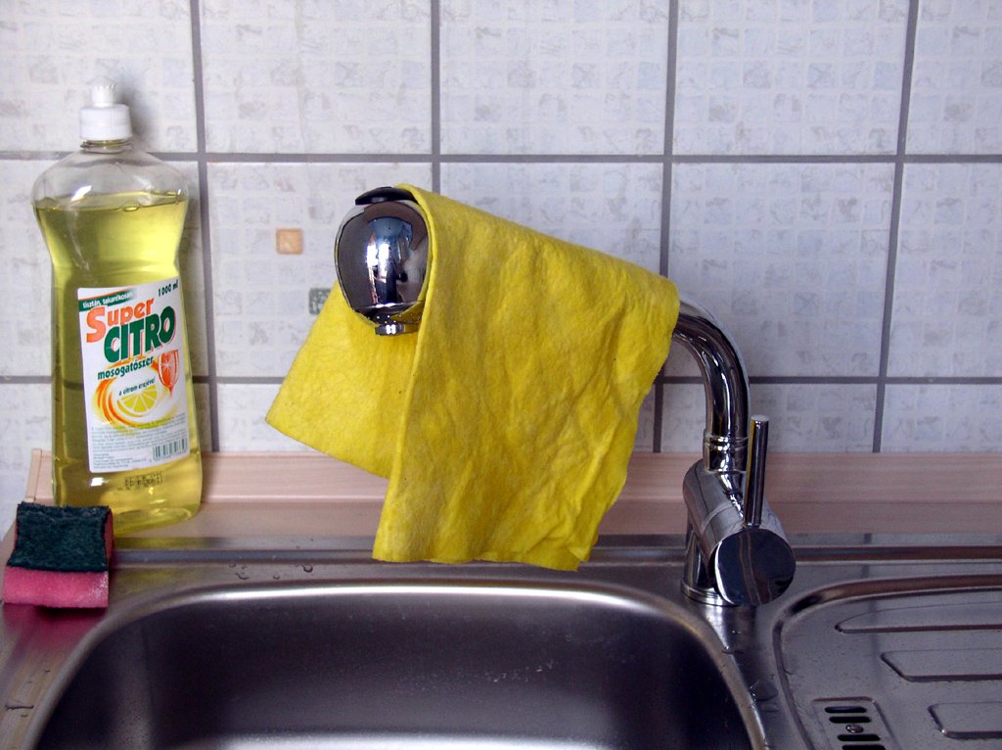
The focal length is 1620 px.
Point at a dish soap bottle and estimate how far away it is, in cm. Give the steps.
Position in the image: (116, 327)
Edges: (100, 78), (132, 528)
Span in pixels = sqrt((132 - 100)**2 + (528 - 78)**2) = 451 px
Real span ~ 28.2 cm
Depth = focal length * real span / span in pixels = 1620 * 28.2 / 451 = 101.3 cm
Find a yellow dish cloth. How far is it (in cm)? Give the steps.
Position in the image: (490, 393)
Edges: (364, 468), (664, 279)
Span in pixels = sqrt((664 - 364)**2 + (468 - 279)**2) = 355 px
Real span ~ 19.7 cm
Depth = focal length * real span / span in pixels = 1620 * 19.7 / 355 = 89.9 cm
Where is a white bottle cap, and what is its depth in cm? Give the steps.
Position in the image: (105, 115)
Edges: (99, 77), (109, 139)
Span in pixels = sqrt((109 - 99)**2 + (139 - 77)**2) = 63 px
Real span ~ 3.8 cm
Depth = focal length * real span / span in pixels = 1620 * 3.8 / 63 = 97.7 cm
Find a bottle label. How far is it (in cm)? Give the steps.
Position in the image: (133, 375)
Edges: (131, 287), (135, 467)
Span in pixels = sqrt((135 - 131)**2 + (467 - 287)**2) = 180 px
Real span ~ 11.2 cm
Depth = focal length * real span / span in pixels = 1620 * 11.2 / 180 = 100.8 cm
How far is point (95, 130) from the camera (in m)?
0.975
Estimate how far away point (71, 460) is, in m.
1.035
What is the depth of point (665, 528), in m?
1.052
